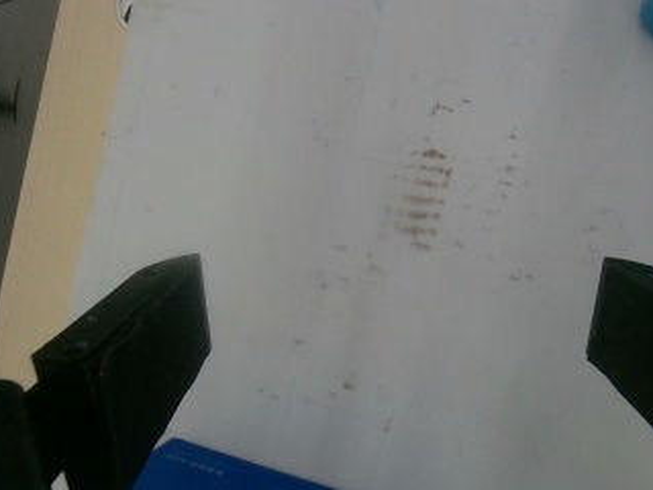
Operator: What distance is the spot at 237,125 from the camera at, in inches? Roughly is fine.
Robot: 14 in.
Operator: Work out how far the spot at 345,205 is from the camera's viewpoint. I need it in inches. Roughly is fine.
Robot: 13 in.
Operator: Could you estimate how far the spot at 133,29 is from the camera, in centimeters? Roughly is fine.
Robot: 36 cm.
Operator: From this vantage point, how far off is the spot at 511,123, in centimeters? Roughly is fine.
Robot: 30 cm.
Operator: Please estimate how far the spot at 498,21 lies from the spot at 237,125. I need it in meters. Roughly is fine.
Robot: 0.20 m.
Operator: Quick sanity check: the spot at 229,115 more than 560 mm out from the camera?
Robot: No.
